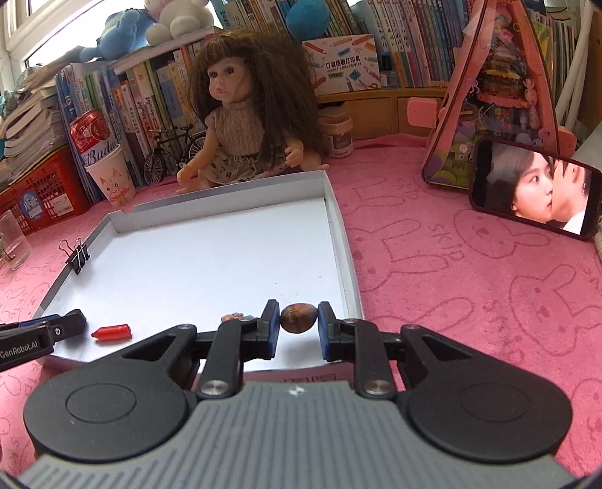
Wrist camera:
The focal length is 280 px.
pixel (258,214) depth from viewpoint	310 mm.
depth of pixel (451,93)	250 mm.
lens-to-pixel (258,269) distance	241 mm.
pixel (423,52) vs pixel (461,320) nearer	Pixel (461,320).
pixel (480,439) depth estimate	34 mm.
